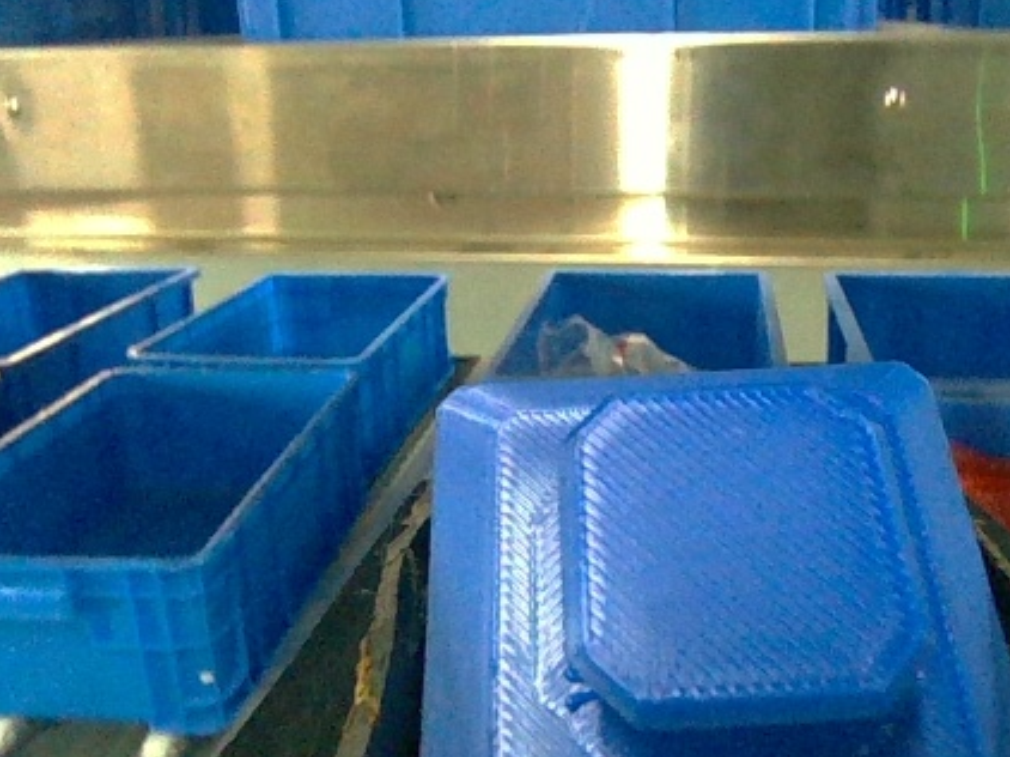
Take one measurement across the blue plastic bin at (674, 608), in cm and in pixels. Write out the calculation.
Actual size: about 4.4 cm
Endpoints: (432, 608), (992, 608)
Apparent size = 992 - 432 = 560 px
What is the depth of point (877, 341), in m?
1.49
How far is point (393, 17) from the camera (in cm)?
49.0
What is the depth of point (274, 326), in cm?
160.5
